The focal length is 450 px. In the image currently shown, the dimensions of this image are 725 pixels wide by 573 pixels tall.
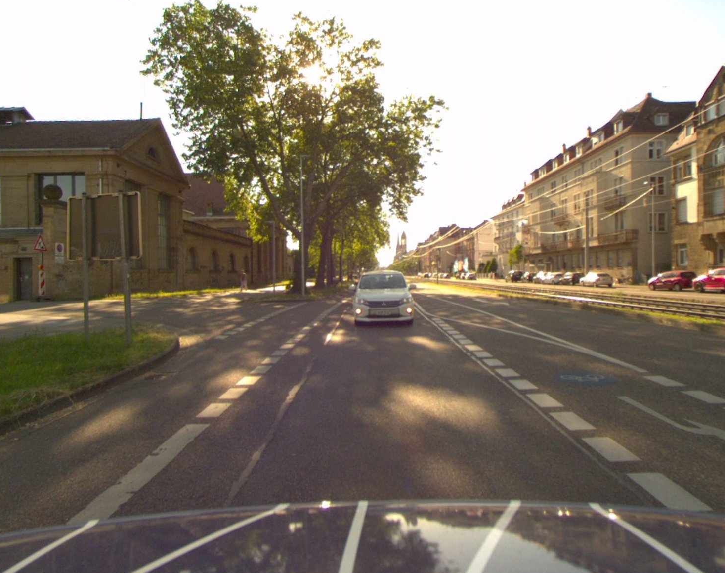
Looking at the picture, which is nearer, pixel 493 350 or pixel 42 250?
pixel 493 350

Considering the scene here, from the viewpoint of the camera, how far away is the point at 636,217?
45.3 meters

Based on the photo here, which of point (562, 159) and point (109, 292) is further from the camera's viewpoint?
point (562, 159)

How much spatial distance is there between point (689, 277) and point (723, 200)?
21.3ft

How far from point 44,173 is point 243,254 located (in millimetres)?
25869

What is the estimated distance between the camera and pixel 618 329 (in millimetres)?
11142

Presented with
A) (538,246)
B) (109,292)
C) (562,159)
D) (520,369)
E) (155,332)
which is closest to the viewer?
(520,369)

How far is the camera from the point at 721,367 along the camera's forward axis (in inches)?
272

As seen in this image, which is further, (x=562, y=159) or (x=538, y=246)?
(x=538, y=246)

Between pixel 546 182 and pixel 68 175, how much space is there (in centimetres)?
6251

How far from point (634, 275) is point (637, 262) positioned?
4.45ft

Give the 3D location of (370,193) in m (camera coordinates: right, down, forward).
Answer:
(0.71, -8.12, 38.85)

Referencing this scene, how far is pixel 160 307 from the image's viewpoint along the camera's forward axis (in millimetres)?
18196

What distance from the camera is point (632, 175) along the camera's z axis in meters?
45.3

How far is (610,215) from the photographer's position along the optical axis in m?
49.6

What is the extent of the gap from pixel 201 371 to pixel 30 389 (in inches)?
97.2

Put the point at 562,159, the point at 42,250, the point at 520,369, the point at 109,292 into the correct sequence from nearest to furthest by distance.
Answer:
the point at 520,369 → the point at 42,250 → the point at 109,292 → the point at 562,159

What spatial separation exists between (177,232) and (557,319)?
27.4m

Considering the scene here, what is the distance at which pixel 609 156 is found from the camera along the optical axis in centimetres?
4978

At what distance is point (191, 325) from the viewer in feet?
43.3

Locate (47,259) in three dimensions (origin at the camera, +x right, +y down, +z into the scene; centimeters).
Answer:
(-1404, -123, 2006)

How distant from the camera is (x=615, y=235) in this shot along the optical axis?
4884cm

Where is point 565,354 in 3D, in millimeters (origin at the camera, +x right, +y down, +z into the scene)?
(3732, 1234, 8279)
